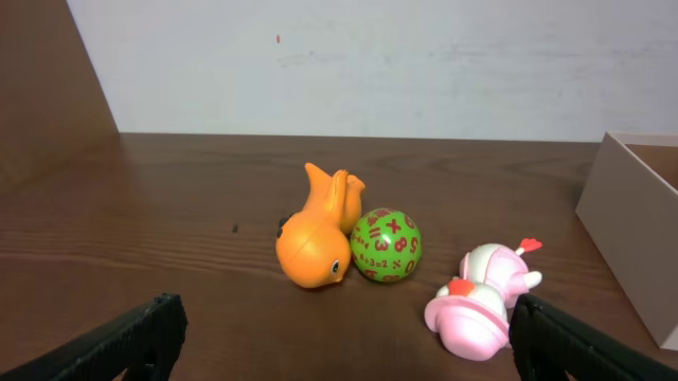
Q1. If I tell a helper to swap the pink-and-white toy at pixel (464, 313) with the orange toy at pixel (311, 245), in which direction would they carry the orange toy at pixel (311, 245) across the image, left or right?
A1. right

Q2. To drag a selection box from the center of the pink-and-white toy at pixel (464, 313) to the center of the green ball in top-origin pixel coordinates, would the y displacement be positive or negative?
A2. negative

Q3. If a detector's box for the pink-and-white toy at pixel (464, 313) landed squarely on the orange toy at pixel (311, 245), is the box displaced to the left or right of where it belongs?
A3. left

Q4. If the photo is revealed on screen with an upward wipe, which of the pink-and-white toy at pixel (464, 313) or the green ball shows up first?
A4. the pink-and-white toy

